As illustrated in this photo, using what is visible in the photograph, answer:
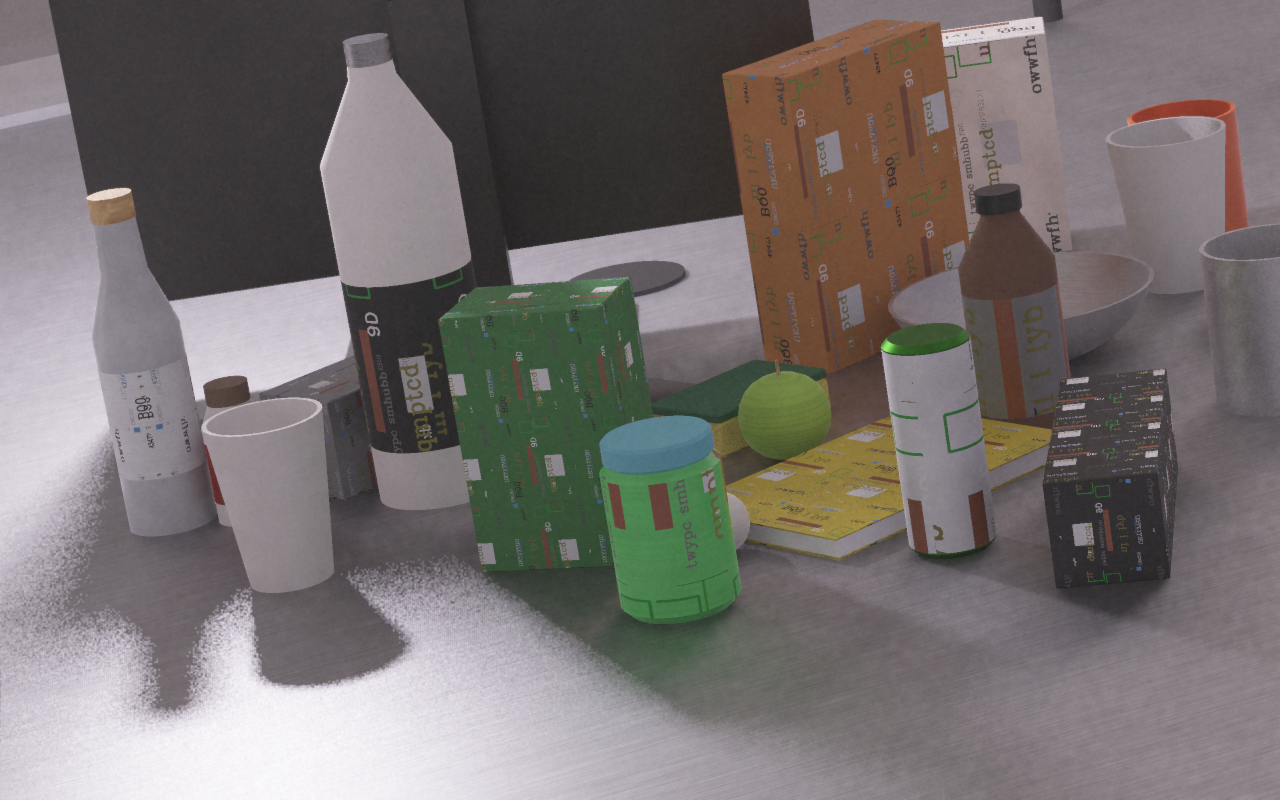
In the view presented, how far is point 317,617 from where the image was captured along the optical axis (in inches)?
92.69

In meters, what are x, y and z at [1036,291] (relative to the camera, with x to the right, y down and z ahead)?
(0.255, -0.070, 2.452)

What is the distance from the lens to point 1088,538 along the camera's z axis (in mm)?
2187

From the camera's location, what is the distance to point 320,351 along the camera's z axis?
2.968 metres

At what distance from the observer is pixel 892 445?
246.4 centimetres

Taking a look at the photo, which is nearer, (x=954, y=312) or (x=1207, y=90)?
(x=954, y=312)

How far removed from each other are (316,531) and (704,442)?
0.309m

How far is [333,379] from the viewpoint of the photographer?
2.613 metres

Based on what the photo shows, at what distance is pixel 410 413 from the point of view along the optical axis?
2.513 metres

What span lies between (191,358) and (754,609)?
2.907 feet

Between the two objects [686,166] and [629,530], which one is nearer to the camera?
[629,530]

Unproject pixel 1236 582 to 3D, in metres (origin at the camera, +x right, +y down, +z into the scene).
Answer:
(0.339, 0.104, 2.164)

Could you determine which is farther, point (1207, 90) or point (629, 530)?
point (1207, 90)

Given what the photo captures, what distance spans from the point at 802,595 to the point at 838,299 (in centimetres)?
47.2

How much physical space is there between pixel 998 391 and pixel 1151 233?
12.61 inches

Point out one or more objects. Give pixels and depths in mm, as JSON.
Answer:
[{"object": "box", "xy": [1111, 479], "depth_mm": 2174}]

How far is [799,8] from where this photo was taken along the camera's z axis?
2.823 meters

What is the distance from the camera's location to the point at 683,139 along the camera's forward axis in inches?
112.23
